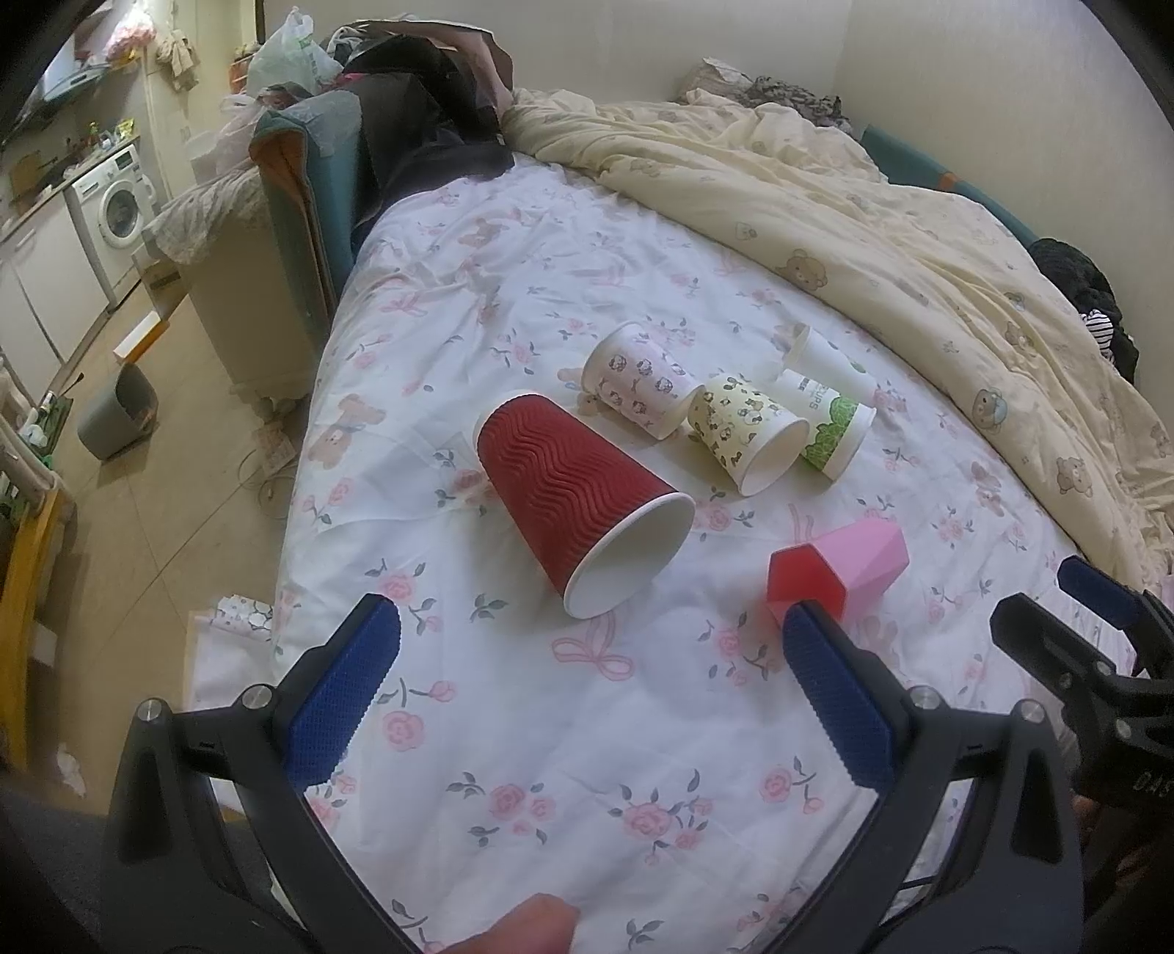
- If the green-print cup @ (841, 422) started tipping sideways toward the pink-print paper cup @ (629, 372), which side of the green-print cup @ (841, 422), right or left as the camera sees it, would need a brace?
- left
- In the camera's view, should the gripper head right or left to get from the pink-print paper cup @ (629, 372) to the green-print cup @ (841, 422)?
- right
